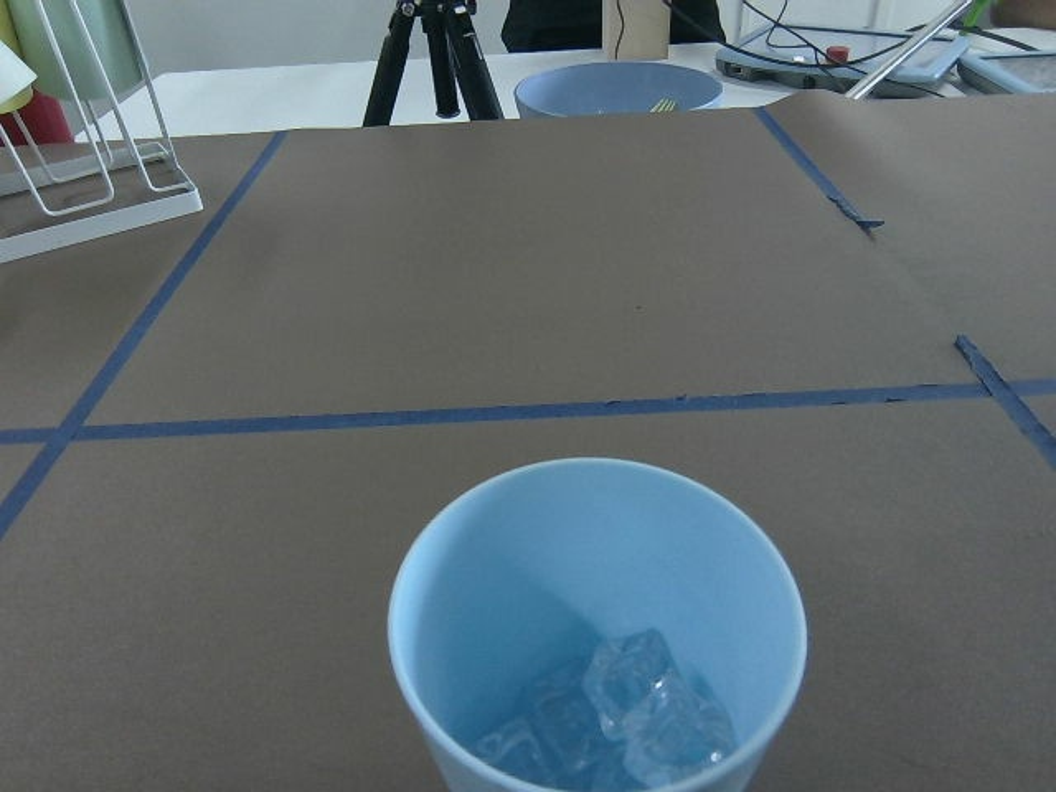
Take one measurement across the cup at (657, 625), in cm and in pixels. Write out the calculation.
True size ≈ 7.8 cm
Edge pixels: (388, 625), (806, 625)
Apparent size = 806 − 388 = 418 px
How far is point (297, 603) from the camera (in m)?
0.254
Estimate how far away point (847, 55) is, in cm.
98.8
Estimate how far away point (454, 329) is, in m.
0.387
